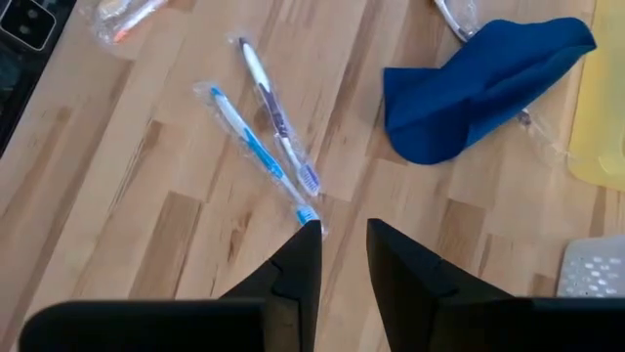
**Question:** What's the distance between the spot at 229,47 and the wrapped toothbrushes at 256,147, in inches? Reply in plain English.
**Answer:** The 3D distance between the spot at 229,47 and the wrapped toothbrushes at 256,147 comes to 4.6in.

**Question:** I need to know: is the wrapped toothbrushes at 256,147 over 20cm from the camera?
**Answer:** yes

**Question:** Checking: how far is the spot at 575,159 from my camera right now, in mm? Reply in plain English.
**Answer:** In this image, the depth of the spot at 575,159 is roughly 296mm.

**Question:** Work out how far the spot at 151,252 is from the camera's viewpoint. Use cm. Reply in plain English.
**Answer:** The camera is separated from the spot at 151,252 by 30.2cm.

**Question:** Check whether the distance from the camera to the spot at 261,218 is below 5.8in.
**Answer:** no

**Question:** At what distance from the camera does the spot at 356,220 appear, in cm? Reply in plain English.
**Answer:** Relative to the camera, the spot at 356,220 sits at a depth of 30.3cm.

